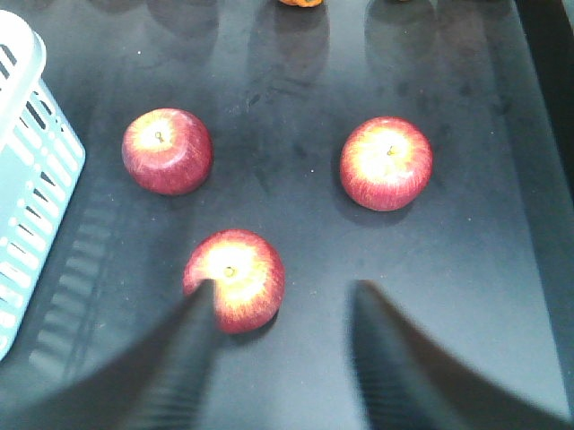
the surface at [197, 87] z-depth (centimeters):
50
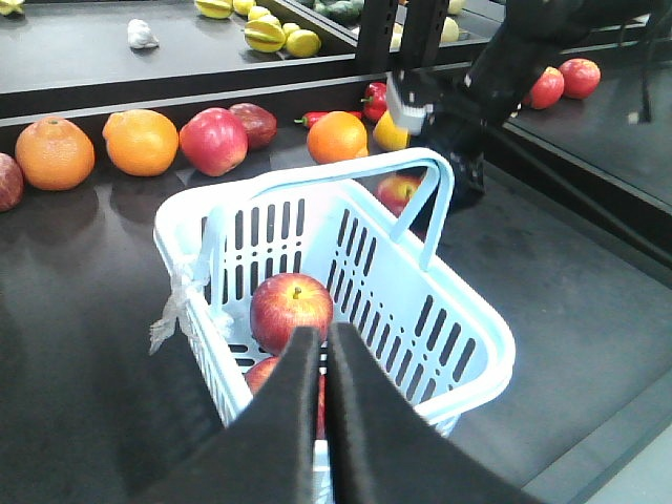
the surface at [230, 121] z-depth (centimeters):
73
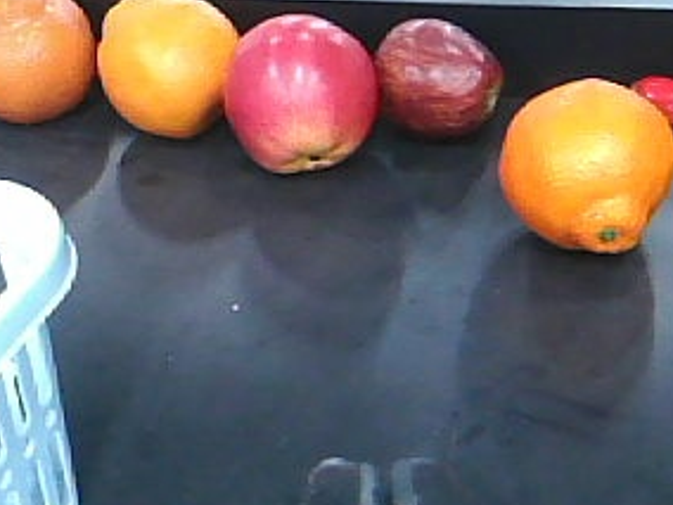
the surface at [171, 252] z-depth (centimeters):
67
